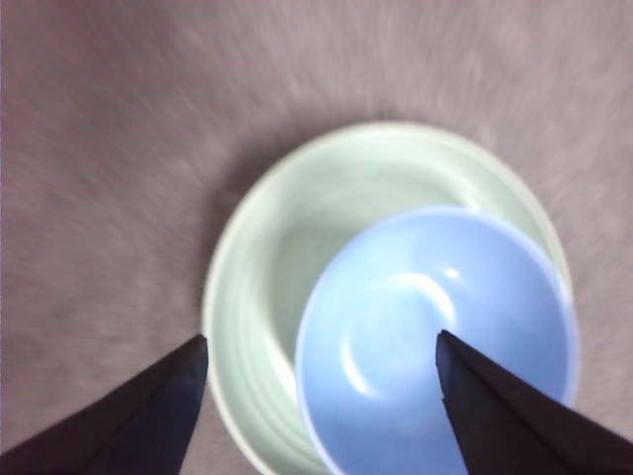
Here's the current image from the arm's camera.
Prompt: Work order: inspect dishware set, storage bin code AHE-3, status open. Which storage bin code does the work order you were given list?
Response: The work order lists storage bin code AHE-3.

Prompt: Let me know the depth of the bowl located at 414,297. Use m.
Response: 0.254

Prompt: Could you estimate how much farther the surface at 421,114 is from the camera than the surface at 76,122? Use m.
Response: 0.039

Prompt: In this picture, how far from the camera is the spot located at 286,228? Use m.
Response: 0.237

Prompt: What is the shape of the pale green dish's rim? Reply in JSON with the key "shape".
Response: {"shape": "round"}

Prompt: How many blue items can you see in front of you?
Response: There is one blue item in view.

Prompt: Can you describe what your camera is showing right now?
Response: A light blue round container sits in a pale green round dish on a blurry brownish-grey surface, with two dark gripper fingers at the bottom of the view.

